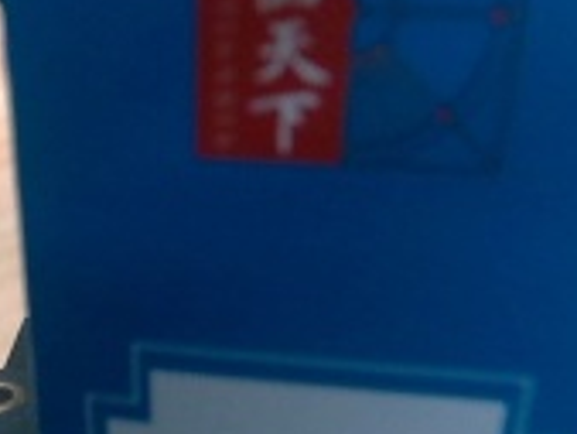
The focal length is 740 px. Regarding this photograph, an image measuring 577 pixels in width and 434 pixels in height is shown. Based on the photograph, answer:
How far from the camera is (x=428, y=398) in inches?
1.82

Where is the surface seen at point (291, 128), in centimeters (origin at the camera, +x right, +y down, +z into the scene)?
(0.0, -0.5, 4.0)

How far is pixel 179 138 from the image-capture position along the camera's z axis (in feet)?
0.132

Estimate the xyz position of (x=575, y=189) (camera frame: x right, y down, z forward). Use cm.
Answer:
(1.5, -0.1, 4.2)

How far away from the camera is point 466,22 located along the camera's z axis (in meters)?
0.038

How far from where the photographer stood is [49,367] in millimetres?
45

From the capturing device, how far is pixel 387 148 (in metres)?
0.040

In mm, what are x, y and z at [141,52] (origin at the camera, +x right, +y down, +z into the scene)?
(-8, -9, 39)

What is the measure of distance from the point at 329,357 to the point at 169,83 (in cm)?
1.9

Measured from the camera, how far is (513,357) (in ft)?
0.148

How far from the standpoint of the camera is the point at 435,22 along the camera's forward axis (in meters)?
0.038

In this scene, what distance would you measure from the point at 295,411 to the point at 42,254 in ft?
0.060

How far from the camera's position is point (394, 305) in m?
0.044

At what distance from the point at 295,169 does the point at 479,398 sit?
1.8 centimetres

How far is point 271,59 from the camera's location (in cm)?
3.9

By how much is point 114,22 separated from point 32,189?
11 mm
